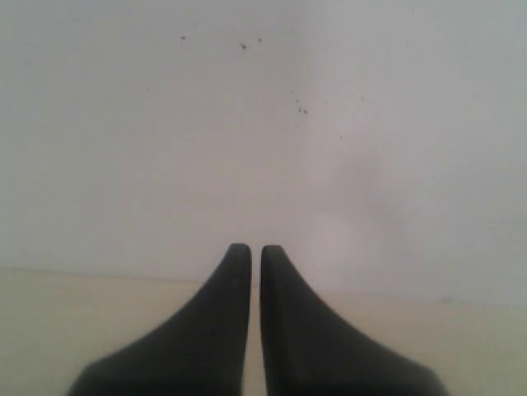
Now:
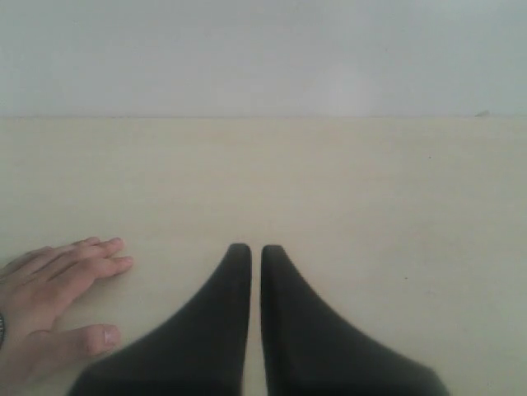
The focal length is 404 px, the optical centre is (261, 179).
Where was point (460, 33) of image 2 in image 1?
[417, 229]
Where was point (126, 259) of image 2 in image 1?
out of view
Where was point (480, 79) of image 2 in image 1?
[438, 269]
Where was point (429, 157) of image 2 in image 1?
[396, 343]
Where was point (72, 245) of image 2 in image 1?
out of view
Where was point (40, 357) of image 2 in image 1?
out of view
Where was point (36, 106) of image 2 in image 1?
[22, 260]
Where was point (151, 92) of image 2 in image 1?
[137, 255]
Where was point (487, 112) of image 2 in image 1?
[447, 300]
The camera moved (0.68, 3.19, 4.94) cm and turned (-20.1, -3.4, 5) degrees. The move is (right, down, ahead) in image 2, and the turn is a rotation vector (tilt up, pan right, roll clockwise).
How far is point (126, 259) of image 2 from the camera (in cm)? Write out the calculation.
Same point in image 1: out of view, so can't triangulate
Depth ≈ 37.6 cm
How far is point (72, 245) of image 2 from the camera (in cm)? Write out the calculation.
Same point in image 1: out of view, so can't triangulate
Depth ≈ 36.7 cm
